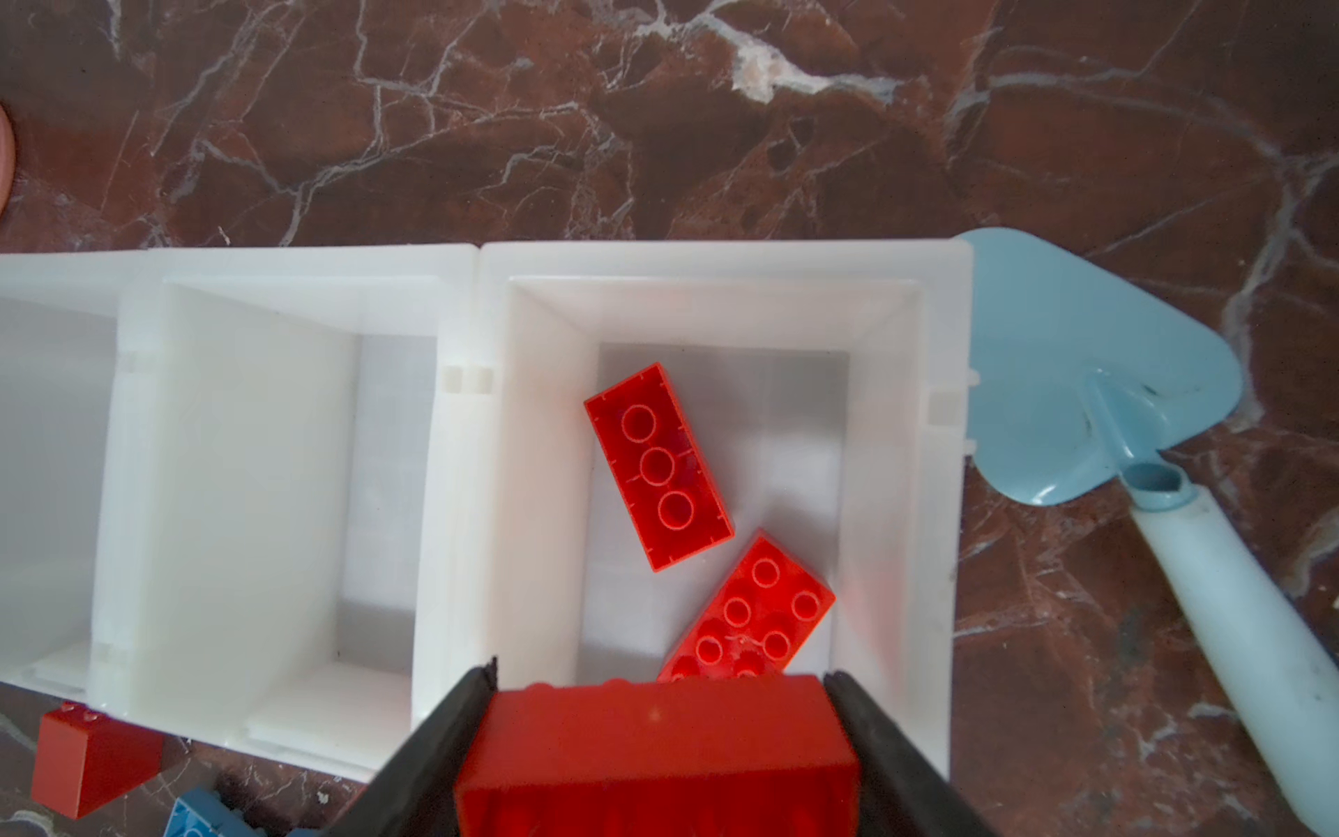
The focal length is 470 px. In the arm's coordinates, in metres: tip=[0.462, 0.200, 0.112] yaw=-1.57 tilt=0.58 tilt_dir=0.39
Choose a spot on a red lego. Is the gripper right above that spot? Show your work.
Red lego: at (653, 455)
Where the gripper would land: (646, 691)
Gap right in the image ≈ -0.015 m
Gap up in the image ≈ 0.044 m
Image right, in the arm's axes = (cos(yaw), sin(yaw)) = (cos(-1.57), sin(-1.57)) = (0.001, -1.000)
Image up, in the arm's axes = (-sin(yaw), cos(yaw)) = (1.000, 0.001)
Move = gap right × image right + gap up × image up = -0.015 × (0.001, -1.000) + 0.044 × (1.000, 0.001) = (0.044, 0.015) m
Target = tip + move = (0.462, 0.200) + (0.044, 0.015) = (0.506, 0.215) m
Length of the move = √(0.044² + 0.015²) = 0.046 m
Lined up (within 0.02 m)? 0.046 ≥ 0.02, so no
